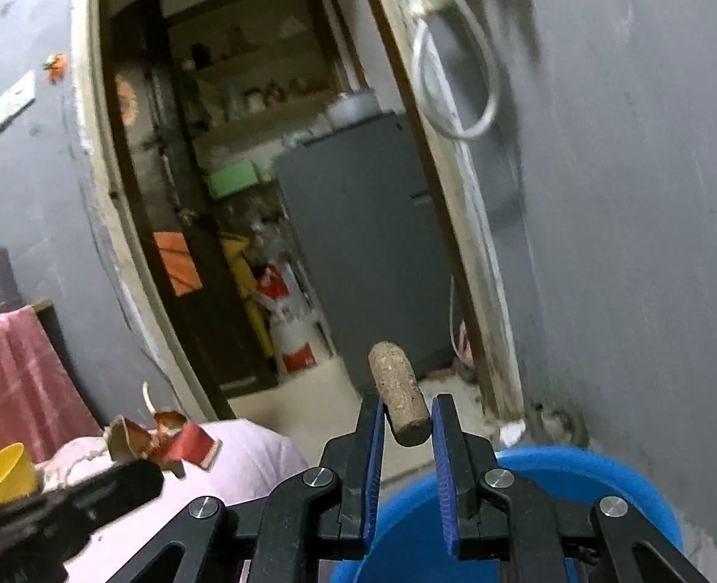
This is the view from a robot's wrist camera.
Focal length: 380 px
Give a pixel on a grey fridge, and its distance along the optical axis in cm. -> x=357, y=244, 109 cm
Find the cork. Give the pixel, then the depth in cm. -> x=398, y=394, 12 cm
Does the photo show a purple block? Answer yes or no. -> no
Distance of point x=368, y=282 from the lens (cm)? Roughly is fine. -> roughly 112 cm
